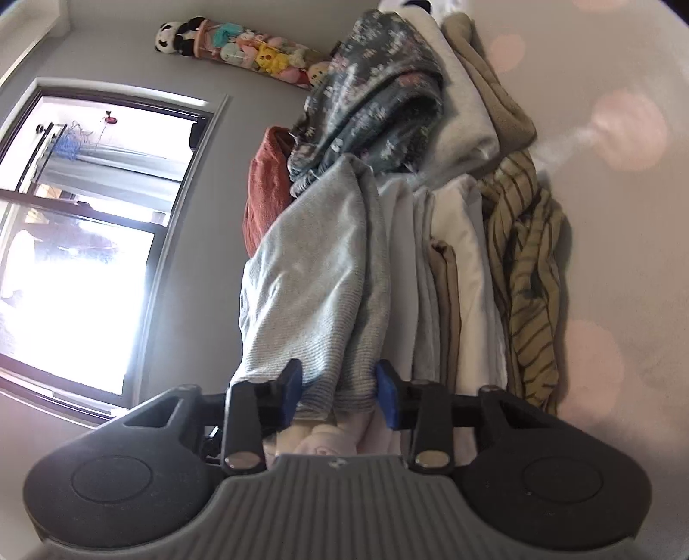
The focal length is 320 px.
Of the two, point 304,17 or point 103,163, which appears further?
point 103,163

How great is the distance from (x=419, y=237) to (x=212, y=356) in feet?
4.177

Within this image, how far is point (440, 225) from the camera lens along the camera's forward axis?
21.5cm

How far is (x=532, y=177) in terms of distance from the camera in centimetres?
18.9

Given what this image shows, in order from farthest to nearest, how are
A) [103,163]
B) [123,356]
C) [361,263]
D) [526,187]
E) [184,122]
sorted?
1. [103,163]
2. [184,122]
3. [123,356]
4. [526,187]
5. [361,263]

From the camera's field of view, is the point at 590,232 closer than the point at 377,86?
Yes

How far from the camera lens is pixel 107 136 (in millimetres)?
2081

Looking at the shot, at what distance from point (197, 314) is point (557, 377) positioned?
1.359 meters

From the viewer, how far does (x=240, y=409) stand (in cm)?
7.7

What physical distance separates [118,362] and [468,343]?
1547 millimetres

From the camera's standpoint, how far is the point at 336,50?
5.024 feet

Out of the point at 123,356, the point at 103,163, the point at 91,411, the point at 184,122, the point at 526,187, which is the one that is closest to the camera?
the point at 526,187

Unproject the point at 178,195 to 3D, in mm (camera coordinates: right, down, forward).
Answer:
(-772, -455, 1366)

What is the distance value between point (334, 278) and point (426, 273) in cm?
7.4

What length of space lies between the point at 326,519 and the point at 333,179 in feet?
0.603

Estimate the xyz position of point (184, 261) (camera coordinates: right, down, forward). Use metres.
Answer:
(-0.683, -0.126, 1.302)

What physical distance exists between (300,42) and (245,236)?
162.6cm

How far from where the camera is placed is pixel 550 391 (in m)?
0.157

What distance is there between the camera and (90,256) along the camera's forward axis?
1.226 meters

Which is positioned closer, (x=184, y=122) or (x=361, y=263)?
(x=361, y=263)

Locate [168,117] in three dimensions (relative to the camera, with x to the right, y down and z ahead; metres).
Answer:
(-0.993, -1.001, 1.488)

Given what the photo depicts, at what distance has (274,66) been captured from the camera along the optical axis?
1.481 metres

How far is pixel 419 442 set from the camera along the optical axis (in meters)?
0.063
